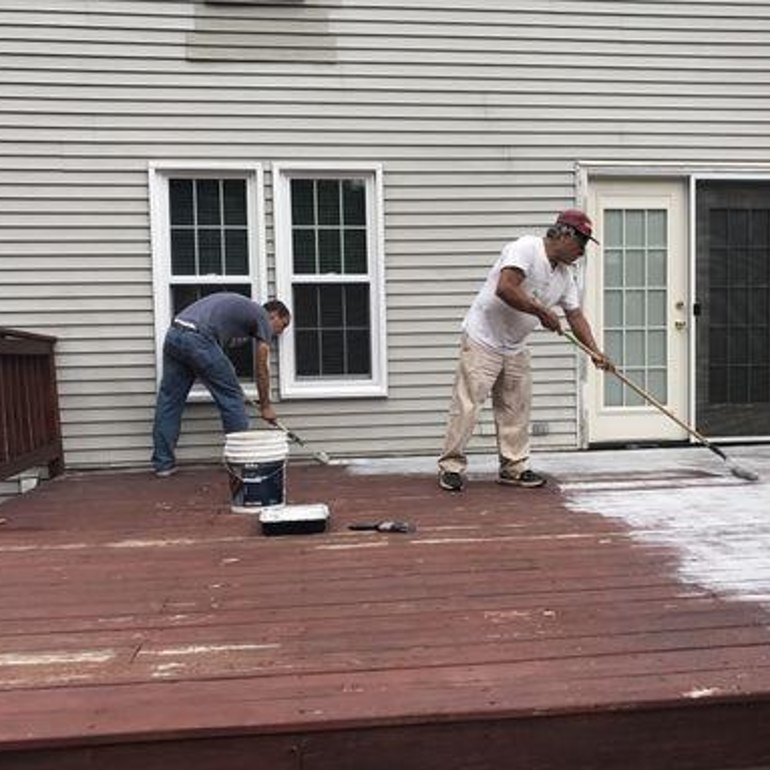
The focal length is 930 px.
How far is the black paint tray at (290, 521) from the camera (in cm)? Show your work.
Opposite edges: (258, 520), (330, 517)
Physical size ≈ 29.5 cm
Size in pixels = √((330 - 258)² + (520 - 517)²) = 72 px
Depth = focal length · physical size / size in pixels = 930 · 29.5 / 72 = 381.0 cm
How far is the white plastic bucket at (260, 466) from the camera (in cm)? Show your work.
Opposite edges: (255, 429), (255, 513)
Physical size ≈ 38.5 cm
Size in pixels = 513 - 429 = 84 px
Depth = focal length · physical size / size in pixels = 930 · 38.5 / 84 = 426.2 cm
